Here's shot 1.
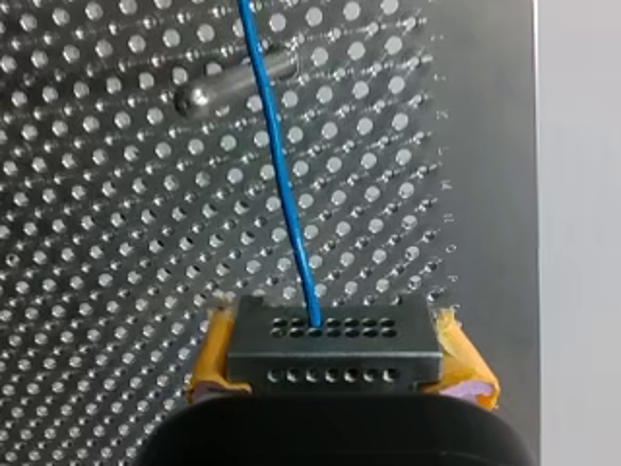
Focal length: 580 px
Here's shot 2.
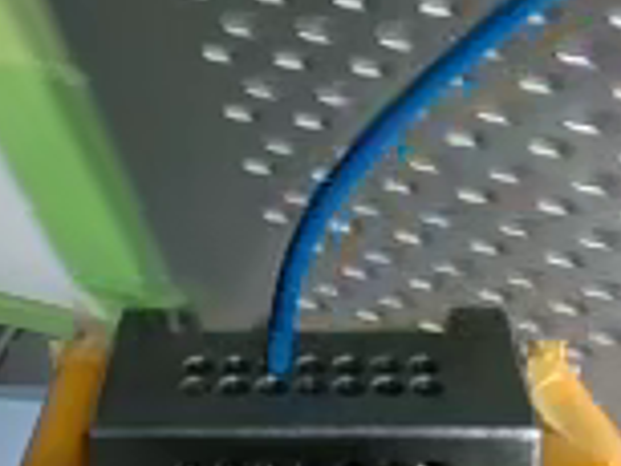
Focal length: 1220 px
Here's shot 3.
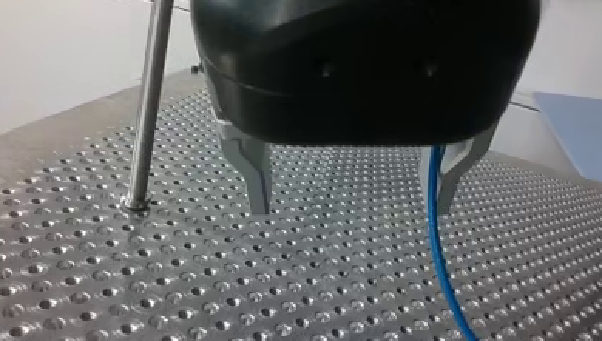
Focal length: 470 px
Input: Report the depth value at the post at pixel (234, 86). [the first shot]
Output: I'd say 20.8cm.
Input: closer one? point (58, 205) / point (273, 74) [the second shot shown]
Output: Point (273, 74) is nearer.
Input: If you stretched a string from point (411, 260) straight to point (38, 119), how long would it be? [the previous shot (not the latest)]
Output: ~11.4cm
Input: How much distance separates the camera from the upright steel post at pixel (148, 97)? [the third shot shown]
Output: It's 29.5cm away.
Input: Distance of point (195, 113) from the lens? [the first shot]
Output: Around 18.1cm.
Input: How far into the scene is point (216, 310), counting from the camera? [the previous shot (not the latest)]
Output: About 39.6cm.
